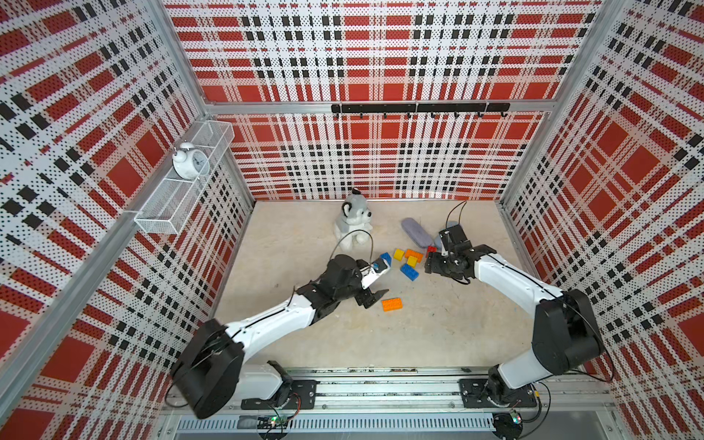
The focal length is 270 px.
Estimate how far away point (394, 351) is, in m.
0.83
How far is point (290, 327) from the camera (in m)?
0.54
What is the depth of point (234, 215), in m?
1.15
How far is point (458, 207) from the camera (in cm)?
75.8
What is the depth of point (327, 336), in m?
0.86
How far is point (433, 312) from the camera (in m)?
0.91
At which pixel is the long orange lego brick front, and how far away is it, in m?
(389, 304), 0.906 m
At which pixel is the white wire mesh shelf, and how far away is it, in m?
(167, 211), 0.695 m
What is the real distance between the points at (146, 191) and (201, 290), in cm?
39.3
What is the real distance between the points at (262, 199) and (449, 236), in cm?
90.6
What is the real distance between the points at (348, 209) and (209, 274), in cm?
55.0
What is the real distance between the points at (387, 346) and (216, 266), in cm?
68.7
